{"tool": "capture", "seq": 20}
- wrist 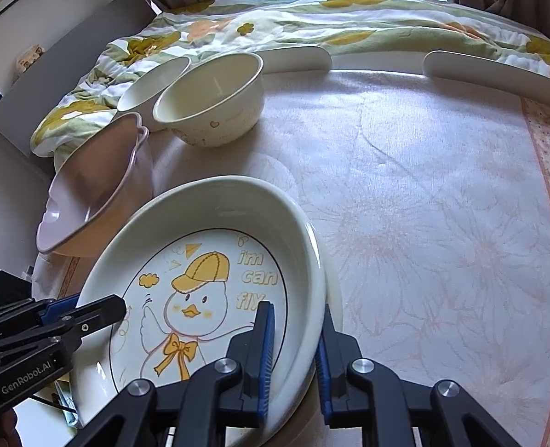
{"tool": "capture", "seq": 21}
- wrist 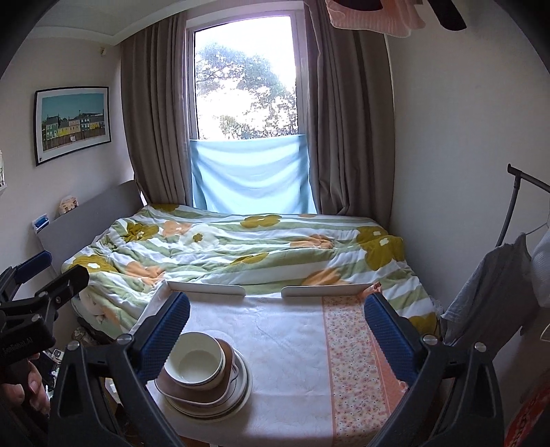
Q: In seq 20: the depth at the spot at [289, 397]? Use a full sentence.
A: The spot at [289, 397] lies at roughly 8 centimetres from the camera.
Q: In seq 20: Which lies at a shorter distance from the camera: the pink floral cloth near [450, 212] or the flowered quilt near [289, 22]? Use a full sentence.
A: Of the flowered quilt near [289, 22] and the pink floral cloth near [450, 212], the one nearer the lens is the pink floral cloth.
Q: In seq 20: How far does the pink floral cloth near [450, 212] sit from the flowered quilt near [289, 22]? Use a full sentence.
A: The vector from the flowered quilt near [289, 22] to the pink floral cloth near [450, 212] has a length of 93 centimetres.
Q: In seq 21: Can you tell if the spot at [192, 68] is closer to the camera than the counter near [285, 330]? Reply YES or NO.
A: NO
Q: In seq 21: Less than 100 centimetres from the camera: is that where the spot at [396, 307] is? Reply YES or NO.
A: YES
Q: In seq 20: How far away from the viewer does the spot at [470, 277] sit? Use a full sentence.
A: The camera is separated from the spot at [470, 277] by 14 centimetres.
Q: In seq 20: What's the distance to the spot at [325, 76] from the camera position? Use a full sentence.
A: The photo places the spot at [325, 76] at a depth of 28 centimetres.
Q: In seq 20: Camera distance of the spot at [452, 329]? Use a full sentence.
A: Along the camera's viewing axis, the spot at [452, 329] is 13 centimetres out.
